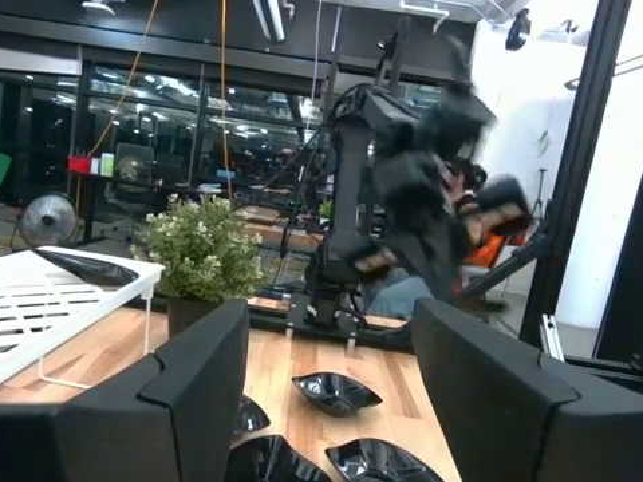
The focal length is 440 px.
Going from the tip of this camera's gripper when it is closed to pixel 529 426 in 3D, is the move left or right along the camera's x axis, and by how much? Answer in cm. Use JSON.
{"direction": "right", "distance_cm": 2.7}

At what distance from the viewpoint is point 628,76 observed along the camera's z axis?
3.577 metres

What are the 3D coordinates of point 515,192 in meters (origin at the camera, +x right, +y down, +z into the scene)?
(0.181, -0.046, 0.420)

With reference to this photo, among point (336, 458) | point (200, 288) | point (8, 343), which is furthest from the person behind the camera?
point (200, 288)

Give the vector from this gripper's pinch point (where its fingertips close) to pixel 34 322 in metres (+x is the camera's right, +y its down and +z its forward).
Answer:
(-0.211, 0.039, 0.190)

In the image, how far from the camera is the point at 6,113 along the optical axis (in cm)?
408.5

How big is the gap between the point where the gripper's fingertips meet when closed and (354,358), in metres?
0.624

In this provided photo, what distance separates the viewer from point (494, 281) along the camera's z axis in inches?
30.07

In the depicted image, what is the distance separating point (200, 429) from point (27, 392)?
1.676ft

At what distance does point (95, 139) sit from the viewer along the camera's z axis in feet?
13.516

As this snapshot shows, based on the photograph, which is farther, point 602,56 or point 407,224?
point 602,56

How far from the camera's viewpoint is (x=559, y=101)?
12.852 ft

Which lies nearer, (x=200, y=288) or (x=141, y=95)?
(x=200, y=288)

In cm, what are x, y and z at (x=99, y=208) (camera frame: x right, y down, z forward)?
(-216.3, -32.1, 409.8)

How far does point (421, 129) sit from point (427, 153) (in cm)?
2.9

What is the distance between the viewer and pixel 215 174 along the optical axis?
164.06 inches

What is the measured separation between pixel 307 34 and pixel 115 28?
5.979ft

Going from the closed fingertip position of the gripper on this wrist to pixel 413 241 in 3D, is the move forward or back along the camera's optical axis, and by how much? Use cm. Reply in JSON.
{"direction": "forward", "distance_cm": 32.7}

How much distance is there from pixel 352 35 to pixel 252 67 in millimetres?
976

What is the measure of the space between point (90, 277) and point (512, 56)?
14.458ft

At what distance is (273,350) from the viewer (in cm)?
69.0

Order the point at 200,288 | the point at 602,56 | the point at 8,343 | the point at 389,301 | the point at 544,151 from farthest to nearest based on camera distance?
the point at 544,151, the point at 389,301, the point at 602,56, the point at 200,288, the point at 8,343

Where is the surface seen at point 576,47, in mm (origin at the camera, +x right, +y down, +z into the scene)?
(2194, -1669, 3874)

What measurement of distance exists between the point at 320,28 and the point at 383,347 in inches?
153.36

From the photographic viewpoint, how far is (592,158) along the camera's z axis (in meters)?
0.735

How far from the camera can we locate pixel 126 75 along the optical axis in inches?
159.93

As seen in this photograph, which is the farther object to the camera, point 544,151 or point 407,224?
point 544,151
